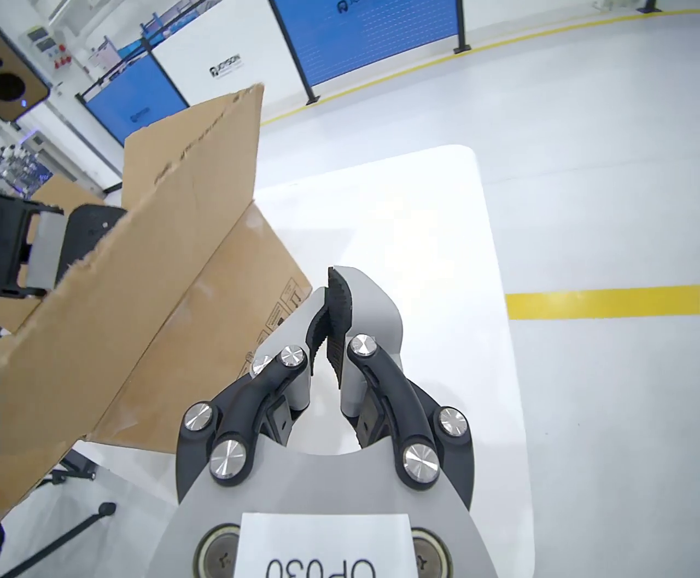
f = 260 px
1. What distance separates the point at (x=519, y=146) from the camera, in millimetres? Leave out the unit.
1225
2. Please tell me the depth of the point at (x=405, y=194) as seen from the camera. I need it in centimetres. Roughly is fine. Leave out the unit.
43
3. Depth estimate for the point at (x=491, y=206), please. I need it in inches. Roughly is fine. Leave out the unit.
44
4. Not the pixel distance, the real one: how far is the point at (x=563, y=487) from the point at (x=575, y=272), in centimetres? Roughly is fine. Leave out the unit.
65
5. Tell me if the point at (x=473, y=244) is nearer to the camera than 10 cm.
No
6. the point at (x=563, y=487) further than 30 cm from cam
Yes
